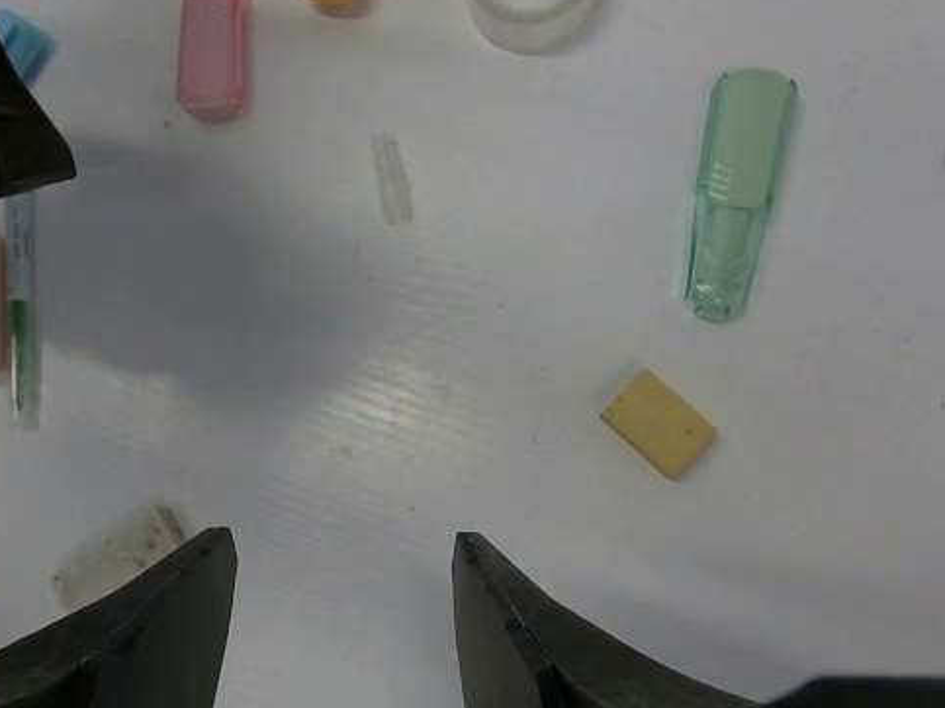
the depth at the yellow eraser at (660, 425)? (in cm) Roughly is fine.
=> The camera is separated from the yellow eraser at (660, 425) by 26 cm.
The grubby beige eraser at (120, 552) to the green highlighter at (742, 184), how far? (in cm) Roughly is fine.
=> As the crow flies, the grubby beige eraser at (120, 552) to the green highlighter at (742, 184) is 26 cm.
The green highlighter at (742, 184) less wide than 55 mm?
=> Yes.
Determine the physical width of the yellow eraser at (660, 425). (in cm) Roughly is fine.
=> Width-wise, the yellow eraser at (660, 425) comes in at 2 cm.
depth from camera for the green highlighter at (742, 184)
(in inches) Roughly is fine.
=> Looking through the camera, the green highlighter at (742, 184) is about 10 in away.
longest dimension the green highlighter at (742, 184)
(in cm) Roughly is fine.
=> In the real world, the longest dimension of the green highlighter at (742, 184) is about 9 cm.
